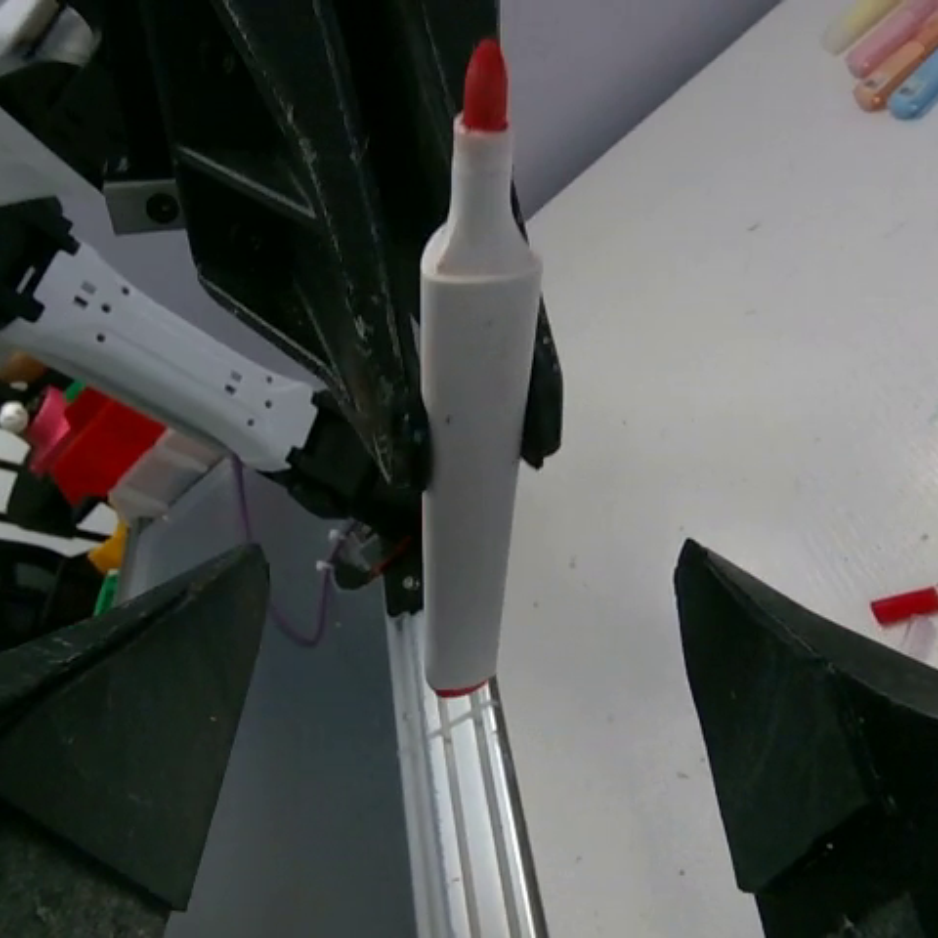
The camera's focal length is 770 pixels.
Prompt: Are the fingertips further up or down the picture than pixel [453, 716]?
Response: up

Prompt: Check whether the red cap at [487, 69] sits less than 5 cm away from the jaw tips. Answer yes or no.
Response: no

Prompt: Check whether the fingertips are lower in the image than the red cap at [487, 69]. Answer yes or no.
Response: yes

